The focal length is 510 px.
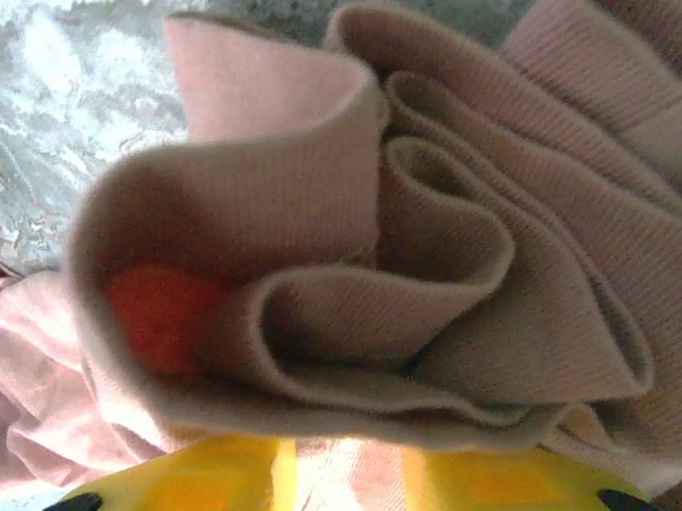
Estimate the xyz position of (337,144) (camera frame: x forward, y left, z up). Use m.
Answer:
(0.057, 0.000, 0.013)

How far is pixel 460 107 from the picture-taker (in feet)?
0.212

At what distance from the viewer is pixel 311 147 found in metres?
0.057

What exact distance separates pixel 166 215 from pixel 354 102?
27 mm

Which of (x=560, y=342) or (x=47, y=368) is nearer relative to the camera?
(x=560, y=342)

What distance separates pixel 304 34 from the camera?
7.4 centimetres

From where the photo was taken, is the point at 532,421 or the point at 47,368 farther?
the point at 47,368

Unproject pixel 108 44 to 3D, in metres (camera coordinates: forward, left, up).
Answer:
(0.100, 0.046, 0.042)

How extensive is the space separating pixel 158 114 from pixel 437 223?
7.1 centimetres

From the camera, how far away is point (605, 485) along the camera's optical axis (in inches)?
2.56

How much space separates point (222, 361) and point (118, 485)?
21mm

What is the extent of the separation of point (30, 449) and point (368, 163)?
37.0 centimetres

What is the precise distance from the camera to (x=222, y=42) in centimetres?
7.1

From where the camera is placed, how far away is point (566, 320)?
0.064 meters

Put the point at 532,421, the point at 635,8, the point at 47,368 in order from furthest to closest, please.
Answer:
the point at 47,368
the point at 532,421
the point at 635,8

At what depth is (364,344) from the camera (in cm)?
7.0

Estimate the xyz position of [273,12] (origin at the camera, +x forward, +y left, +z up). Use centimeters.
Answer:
(7.4, 1.0, 3.6)

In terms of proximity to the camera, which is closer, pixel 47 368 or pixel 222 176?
pixel 222 176

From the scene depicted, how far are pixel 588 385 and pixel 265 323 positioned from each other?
0.136ft

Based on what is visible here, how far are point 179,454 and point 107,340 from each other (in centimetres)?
2.5

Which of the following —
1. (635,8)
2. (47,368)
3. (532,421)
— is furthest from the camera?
(47,368)

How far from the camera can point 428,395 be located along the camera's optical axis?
0.067 meters

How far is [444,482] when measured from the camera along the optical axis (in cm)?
6.7
